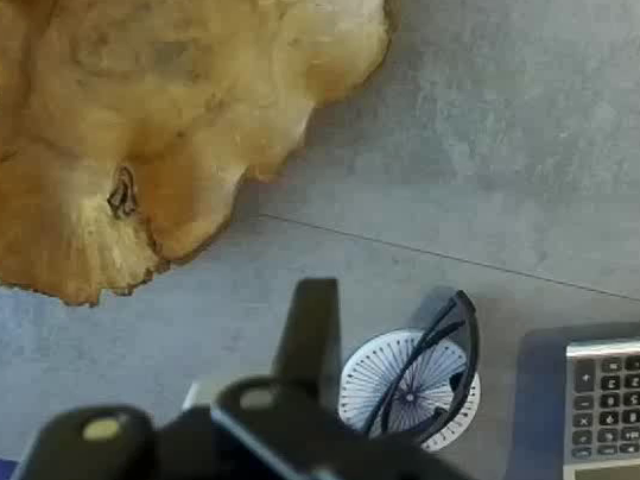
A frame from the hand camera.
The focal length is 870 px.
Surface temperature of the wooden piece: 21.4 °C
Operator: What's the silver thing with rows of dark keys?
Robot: It's a calculator.
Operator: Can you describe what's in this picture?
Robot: A gripper's dark fingers are over a grey surface with a large wavy-edged wooden piece, a white disc with black folded glasses on it, and a silver calculator at the right edge.
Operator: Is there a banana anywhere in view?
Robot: No, no banana.
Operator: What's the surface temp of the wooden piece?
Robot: The wooden piece's surface is at 21.4 °C.
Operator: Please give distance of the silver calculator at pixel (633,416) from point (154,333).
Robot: 336 millimetres.
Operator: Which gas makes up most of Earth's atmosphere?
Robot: Nitrogen makes up most of it, at about 78%.
